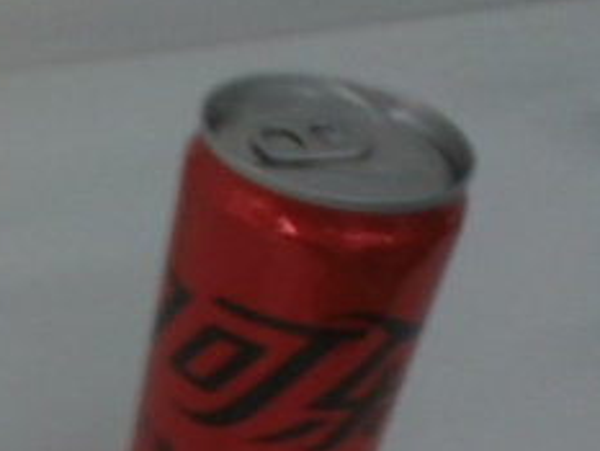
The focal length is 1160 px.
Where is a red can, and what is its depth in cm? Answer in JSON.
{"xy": [320, 210], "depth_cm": 20.8}
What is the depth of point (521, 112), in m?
0.604
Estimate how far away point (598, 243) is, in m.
0.507
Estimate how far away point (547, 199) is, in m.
0.534
